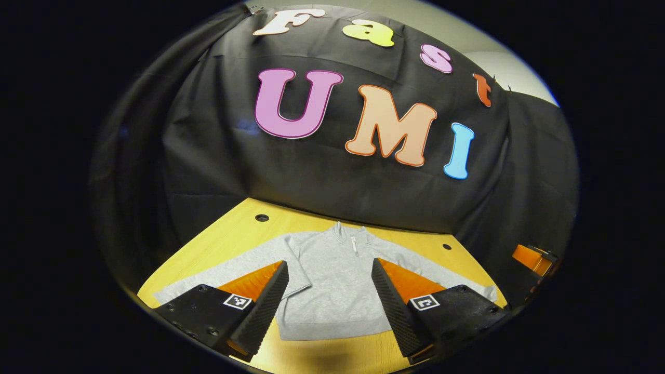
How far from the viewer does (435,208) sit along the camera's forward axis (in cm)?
63.7

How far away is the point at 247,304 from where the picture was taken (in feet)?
0.205

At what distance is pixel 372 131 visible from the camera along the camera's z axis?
1.757 ft

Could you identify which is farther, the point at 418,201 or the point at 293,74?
the point at 418,201

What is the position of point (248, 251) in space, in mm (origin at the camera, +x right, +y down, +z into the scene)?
(-238, 195, 395)

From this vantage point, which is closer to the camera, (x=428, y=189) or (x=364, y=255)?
(x=364, y=255)

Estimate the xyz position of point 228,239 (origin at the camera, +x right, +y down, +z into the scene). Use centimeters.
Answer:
(-31.4, 17.0, 41.2)

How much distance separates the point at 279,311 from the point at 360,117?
662 millimetres

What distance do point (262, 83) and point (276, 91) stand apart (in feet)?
0.252

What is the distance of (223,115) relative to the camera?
499mm

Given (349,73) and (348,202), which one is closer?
(349,73)

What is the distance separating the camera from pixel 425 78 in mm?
426

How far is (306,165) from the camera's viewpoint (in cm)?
60.3

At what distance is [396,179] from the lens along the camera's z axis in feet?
2.005

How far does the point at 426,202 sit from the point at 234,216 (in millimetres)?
770

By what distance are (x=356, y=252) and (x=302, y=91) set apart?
64.7 centimetres

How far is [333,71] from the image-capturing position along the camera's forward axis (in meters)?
0.435

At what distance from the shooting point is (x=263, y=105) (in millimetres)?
500

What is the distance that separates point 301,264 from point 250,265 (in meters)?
0.140

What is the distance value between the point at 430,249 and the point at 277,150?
765 mm

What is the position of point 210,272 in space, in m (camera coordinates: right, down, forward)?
(-0.295, 0.227, 0.271)
